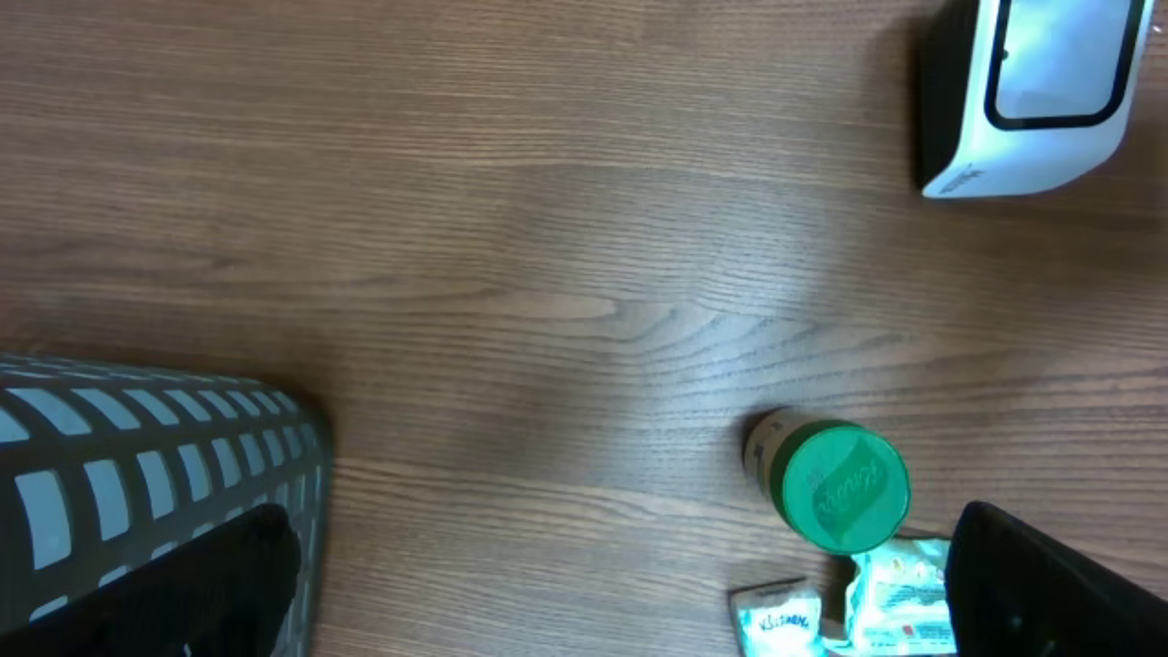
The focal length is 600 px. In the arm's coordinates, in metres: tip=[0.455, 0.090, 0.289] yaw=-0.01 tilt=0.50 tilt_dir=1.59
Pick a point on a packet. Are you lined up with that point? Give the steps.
Packet: at (776, 608)
Going straight down, the gripper lands at: (589, 401)
Gap right in the image ≈ 0.114 m
Gap up in the image ≈ -0.120 m
Image right, in the arm's axes = (cos(yaw), sin(yaw)) = (cos(-0.01), sin(-0.01)) = (1.000, -0.010)
Image up, in the arm's axes = (-sin(yaw), cos(yaw)) = (0.010, 1.000)
Move = gap right × image right + gap up × image up = 0.114 × (1.000, -0.010) + (-0.120) × (0.010, 1.000) = (0.113, -0.121) m
Target = tip + move = (0.455, 0.090) + (0.113, -0.121) = (0.568, -0.031) m
Distance to move = √(0.113² + (-0.121)²) = 0.166 m
Lined up (within 0.02 m)? 0.166 ≥ 0.02, so no
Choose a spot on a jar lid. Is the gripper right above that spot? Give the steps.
Jar lid: at (842, 486)
Going straight down, the gripper lands at: (589, 401)
Gap right in the image ≈ 0.128 m
Gap up in the image ≈ -0.035 m
Image right, in the arm's axes = (cos(yaw), sin(yaw)) = (cos(-0.01), sin(-0.01)) = (1.000, -0.010)
Image up, in the arm's axes = (-sin(yaw), cos(yaw)) = (0.010, 1.000)
Move = gap right × image right + gap up × image up = 0.128 × (1.000, -0.010) + (-0.035) × (0.010, 1.000) = (0.128, -0.036) m
Target = tip + move = (0.455, 0.090) + (0.128, -0.036) = (0.583, 0.054) m
Distance to move = √(0.128² + (-0.036)²) = 0.133 m
Lined up (within 0.02 m)? 0.133 ≥ 0.02, so no
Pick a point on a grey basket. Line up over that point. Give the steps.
Grey basket: at (148, 449)
Going straight down, the gripper lands at: (589, 401)
Gap right in the image ≈ -0.150 m
Gap up in the image ≈ -0.004 m
Image right, in the arm's axes = (cos(yaw), sin(yaw)) = (cos(-0.01), sin(-0.01)) = (1.000, -0.010)
Image up, in the arm's axes = (-sin(yaw), cos(yaw)) = (0.010, 1.000)
Move = gap right × image right + gap up × image up = -0.150 × (1.000, -0.010) + (-0.004) × (0.010, 1.000) = (-0.150, -0.003) m
Target = tip + move = (0.455, 0.090) + (-0.150, -0.003) = (0.305, 0.087) m
Distance to move = √((-0.150)² + (-0.003)²) = 0.150 m
Already lined up (within 0.02 m)? 0.150 ≥ 0.02, so no
